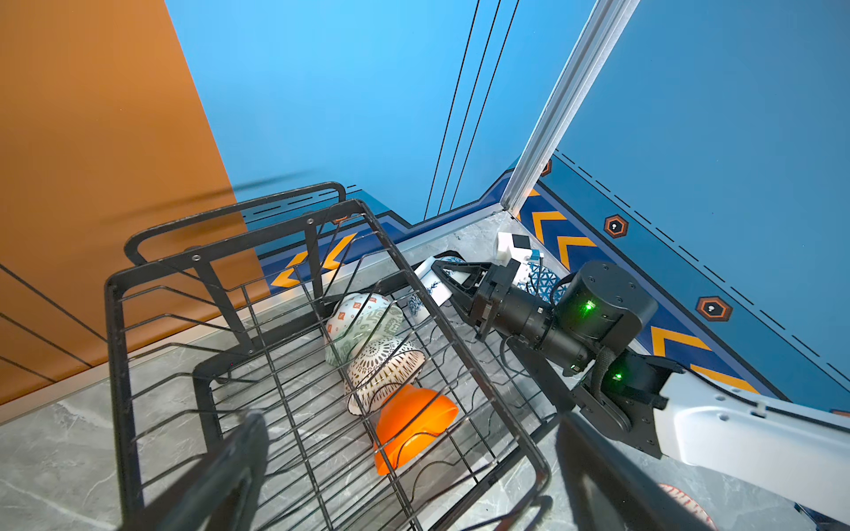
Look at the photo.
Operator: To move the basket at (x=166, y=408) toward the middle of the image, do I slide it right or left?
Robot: right
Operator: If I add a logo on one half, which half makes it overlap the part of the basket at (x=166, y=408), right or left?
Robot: left
